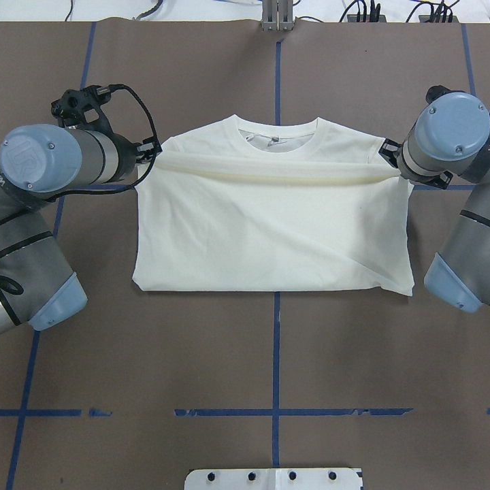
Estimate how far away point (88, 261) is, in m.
0.842
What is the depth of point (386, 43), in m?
1.027
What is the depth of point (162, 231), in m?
0.841
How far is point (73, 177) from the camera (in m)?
0.572
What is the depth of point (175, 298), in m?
0.823
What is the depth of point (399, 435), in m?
0.750
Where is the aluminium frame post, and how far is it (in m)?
(277, 15), 0.992 m
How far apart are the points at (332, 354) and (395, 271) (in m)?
0.177
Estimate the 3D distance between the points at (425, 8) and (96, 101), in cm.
88.4
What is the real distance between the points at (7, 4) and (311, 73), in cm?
82.1
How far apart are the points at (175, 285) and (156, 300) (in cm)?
4.2
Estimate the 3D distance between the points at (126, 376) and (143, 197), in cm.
31.8
